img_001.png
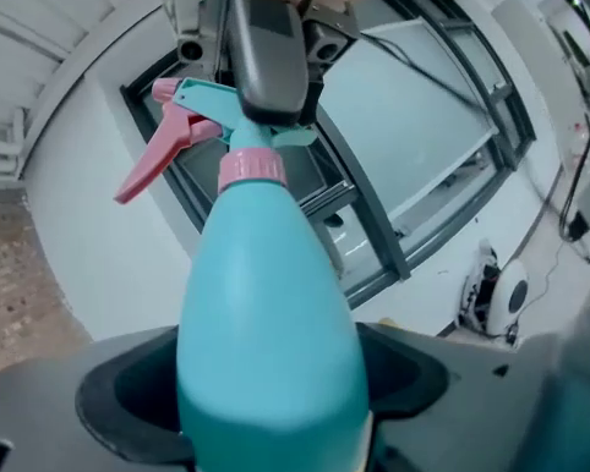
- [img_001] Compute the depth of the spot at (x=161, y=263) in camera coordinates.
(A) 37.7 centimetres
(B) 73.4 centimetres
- B
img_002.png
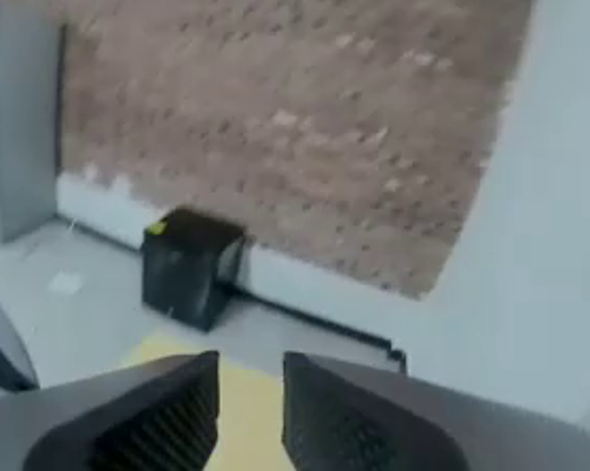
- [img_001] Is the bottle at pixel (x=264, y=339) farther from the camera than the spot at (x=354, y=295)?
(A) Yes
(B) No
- B
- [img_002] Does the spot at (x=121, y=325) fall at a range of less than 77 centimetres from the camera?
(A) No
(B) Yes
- A
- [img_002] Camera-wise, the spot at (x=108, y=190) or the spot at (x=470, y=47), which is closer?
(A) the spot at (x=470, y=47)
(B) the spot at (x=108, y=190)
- A
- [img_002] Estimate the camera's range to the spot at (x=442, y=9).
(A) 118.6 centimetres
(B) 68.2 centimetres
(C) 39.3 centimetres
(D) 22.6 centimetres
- A
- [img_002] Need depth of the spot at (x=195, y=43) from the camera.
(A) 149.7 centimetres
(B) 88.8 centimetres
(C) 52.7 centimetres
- A
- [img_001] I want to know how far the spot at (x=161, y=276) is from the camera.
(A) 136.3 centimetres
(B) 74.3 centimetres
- B
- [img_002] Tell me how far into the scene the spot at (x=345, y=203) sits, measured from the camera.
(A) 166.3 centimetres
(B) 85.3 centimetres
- A
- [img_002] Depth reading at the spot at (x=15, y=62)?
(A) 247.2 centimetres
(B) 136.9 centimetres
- B
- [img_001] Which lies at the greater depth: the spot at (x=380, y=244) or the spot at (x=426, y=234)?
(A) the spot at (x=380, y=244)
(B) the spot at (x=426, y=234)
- B
